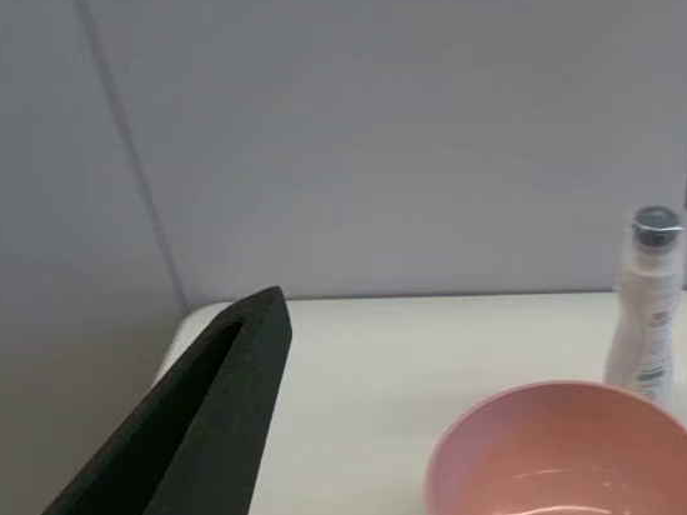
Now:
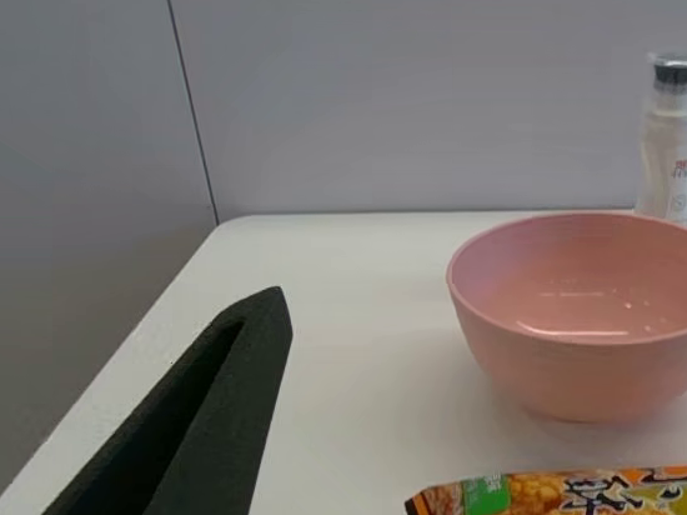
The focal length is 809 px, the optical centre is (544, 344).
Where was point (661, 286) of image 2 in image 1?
[637, 460]
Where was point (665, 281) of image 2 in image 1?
[641, 456]
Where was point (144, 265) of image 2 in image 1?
[111, 345]
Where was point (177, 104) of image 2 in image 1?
[133, 201]
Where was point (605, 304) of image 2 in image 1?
[581, 471]
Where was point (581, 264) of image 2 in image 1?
[558, 430]
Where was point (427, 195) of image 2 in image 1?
[400, 281]
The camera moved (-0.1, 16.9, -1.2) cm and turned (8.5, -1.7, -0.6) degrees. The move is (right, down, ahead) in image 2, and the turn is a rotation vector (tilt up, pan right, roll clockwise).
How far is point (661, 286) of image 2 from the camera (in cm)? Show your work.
Same point in image 1: (637, 460)
Lens distortion: small
With the camera's turn undone = (637, 460) rotated by (-8.5, 1.7, 0.6) degrees = (663, 588)
Disparity in y = 588 - 286 = 302 px
Pixels from centre = 588 - 344 = 244 px
Depth = (focal length × move down - pixels from centre × move ahead) / disparity = (809 × 16.9 - 244 × (-1.2)) / 302 = (13672.1 - (-292.8)) / 302 = 13964.9 / 302 = 46.2 cm
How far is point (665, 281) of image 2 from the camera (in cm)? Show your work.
Same point in image 1: (641, 456)
Lens distortion: small
With the camera's turn undone = (641, 456) rotated by (-8.5, 1.7, 0.6) degrees = (667, 584)
Disparity in y = 584 - 281 = 303 px
Pixels from centre = 584 - 344 = 240 px
Depth = (focal length × move down - pixels from centre × move ahead) / disparity = (809 × 16.9 - 240 × (-1.2)) / 303 = (13672.1 - (-288)) / 303 = 13960.1 / 303 = 46.1 cm
